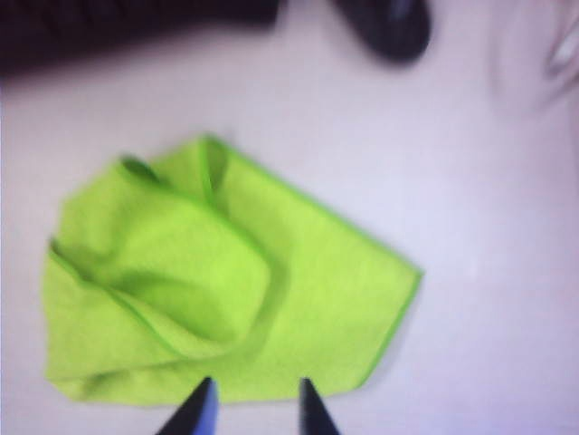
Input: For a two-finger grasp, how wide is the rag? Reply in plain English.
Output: The width of the rag is 23.3 centimetres.
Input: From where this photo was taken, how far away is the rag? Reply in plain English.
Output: The photo places the rag at a depth of 26.0 centimetres.
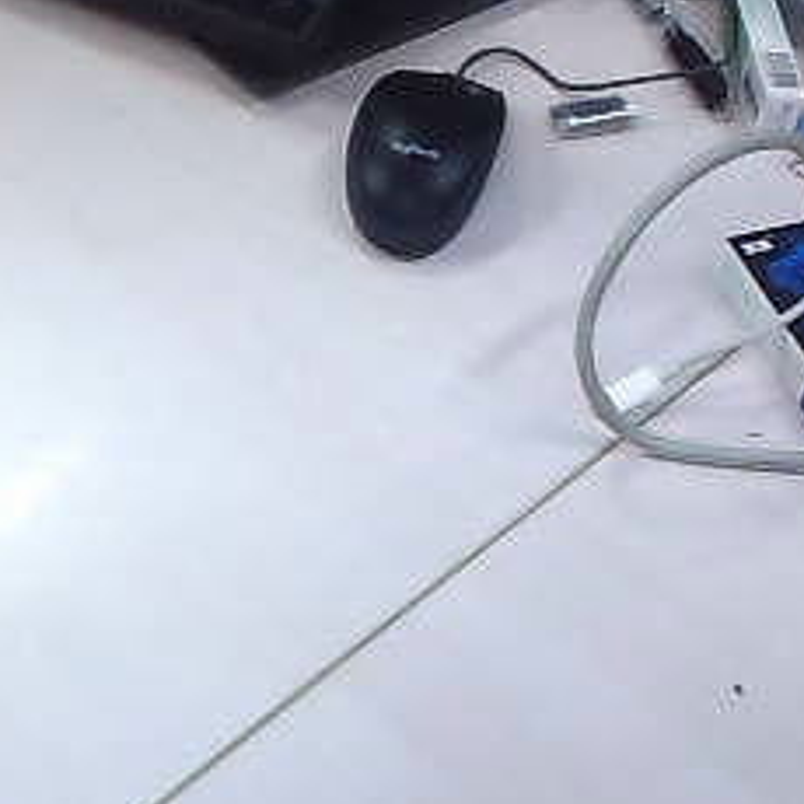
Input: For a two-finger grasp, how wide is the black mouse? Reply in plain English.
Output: The width of the black mouse is 6.1 centimetres.
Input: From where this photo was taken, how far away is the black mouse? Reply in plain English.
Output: The photo places the black mouse at a depth of 64.4 centimetres.
